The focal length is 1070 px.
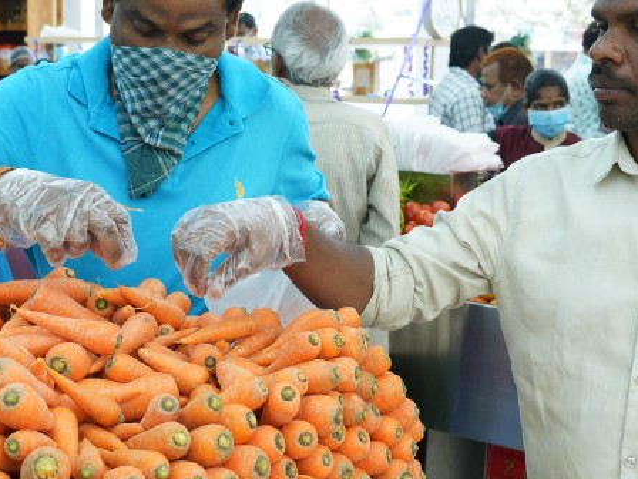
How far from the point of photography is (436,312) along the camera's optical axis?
1832 millimetres

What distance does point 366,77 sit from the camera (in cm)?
1010

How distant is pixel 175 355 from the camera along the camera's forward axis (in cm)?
153

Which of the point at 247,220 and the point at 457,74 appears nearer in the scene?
the point at 247,220

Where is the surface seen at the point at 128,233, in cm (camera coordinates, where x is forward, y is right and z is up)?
(169, -30, 1)

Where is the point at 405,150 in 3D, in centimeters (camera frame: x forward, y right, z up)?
(508, 40, 42)

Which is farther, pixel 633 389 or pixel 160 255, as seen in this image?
pixel 160 255

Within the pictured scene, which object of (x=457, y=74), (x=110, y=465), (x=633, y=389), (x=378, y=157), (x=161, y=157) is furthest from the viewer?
(x=457, y=74)

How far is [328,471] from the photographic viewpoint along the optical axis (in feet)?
4.85

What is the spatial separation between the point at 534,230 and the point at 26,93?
3.30 feet

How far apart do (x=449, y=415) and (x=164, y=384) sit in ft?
6.15

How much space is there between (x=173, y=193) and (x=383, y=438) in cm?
67

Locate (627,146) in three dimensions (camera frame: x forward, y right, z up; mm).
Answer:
(1734, 483, 146)

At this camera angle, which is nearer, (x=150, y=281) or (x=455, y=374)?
(x=150, y=281)

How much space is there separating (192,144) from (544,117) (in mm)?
5326

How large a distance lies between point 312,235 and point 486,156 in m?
3.29

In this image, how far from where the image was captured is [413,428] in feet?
5.65

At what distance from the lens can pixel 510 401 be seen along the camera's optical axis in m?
3.03

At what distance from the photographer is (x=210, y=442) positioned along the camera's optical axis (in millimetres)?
1335

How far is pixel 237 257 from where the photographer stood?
5.48ft

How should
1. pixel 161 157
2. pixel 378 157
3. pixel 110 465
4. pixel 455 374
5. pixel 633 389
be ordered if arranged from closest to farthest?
pixel 110 465, pixel 633 389, pixel 161 157, pixel 455 374, pixel 378 157

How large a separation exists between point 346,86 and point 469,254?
10.3m

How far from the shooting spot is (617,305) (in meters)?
1.65
